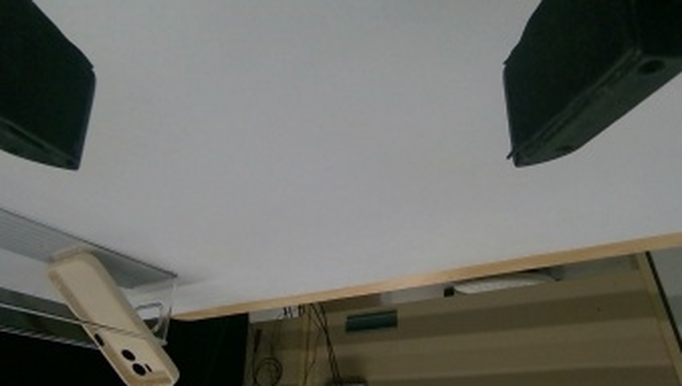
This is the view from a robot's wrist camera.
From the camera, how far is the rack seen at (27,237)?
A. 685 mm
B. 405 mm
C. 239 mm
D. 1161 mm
B. 405 mm
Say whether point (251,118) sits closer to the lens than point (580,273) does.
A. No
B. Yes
B. Yes
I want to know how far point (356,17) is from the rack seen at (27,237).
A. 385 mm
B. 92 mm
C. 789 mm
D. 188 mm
A. 385 mm
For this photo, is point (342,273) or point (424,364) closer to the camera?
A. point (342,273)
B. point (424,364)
A. point (342,273)
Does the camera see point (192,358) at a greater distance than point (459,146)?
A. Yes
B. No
A. Yes
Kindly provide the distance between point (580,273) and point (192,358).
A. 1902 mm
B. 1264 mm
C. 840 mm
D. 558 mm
B. 1264 mm
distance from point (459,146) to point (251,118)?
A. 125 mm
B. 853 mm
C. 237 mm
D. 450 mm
A. 125 mm
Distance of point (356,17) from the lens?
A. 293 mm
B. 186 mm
B. 186 mm
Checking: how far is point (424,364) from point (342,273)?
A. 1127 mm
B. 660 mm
A. 1127 mm
